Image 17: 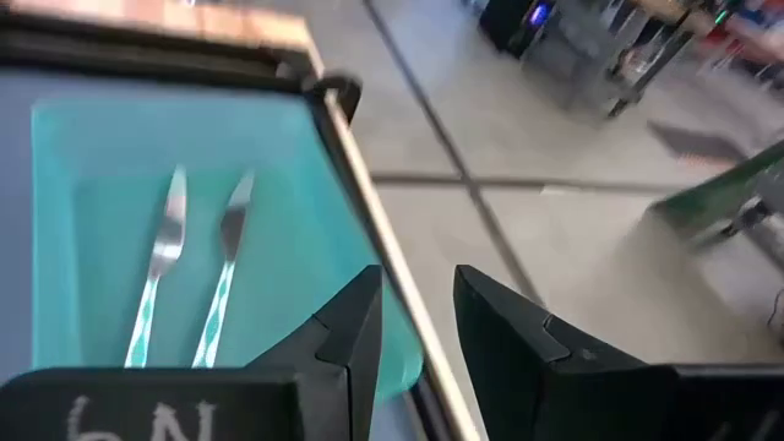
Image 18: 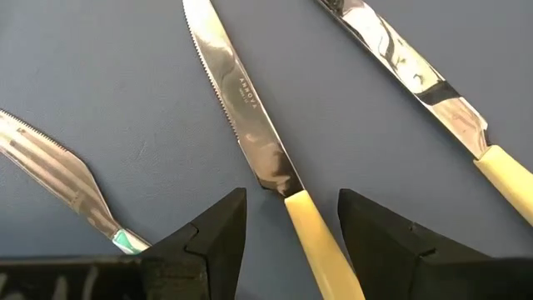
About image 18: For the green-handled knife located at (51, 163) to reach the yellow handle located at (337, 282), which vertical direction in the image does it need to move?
down
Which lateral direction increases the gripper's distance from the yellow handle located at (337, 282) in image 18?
left
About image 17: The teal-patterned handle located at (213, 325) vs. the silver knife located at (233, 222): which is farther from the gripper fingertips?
silver knife
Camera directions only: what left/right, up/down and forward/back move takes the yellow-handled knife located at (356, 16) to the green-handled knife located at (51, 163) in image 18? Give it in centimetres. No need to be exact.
left by 13, down by 6, forward by 1
